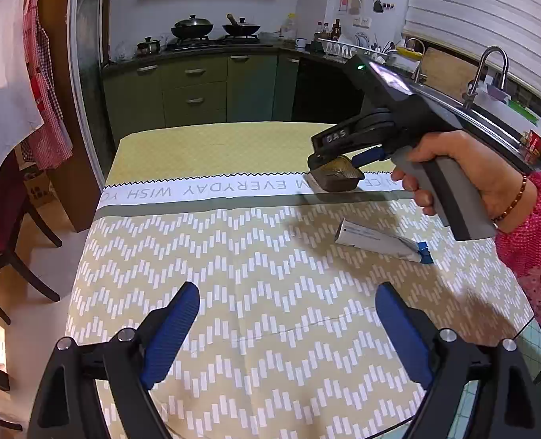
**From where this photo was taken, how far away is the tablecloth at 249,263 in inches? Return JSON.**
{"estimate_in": 9.7}

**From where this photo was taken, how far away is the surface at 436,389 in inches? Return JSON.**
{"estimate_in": 1.7}

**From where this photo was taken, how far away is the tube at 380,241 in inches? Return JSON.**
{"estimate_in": 9.9}

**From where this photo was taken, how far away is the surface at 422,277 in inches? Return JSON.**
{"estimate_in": 9.5}

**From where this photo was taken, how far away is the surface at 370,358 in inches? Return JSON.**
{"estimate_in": 7.0}

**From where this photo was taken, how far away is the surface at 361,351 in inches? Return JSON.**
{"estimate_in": 7.2}

